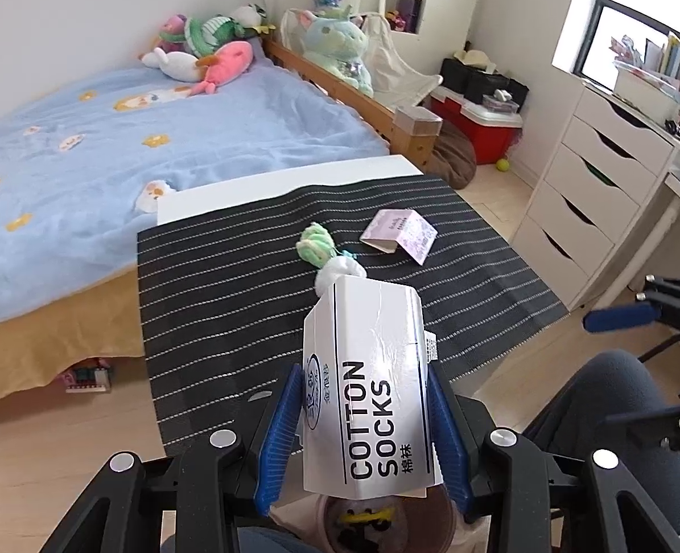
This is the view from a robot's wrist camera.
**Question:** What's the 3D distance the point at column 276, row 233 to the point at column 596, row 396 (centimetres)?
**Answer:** Roughly 39.7 cm

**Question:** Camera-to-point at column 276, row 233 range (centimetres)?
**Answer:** Roughly 38.9 cm

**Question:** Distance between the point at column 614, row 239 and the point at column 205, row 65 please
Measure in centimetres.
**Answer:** Roughly 140.4 cm

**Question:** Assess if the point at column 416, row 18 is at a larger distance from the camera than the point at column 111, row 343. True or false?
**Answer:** True

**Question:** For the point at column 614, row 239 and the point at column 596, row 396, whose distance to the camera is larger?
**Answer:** The point at column 614, row 239

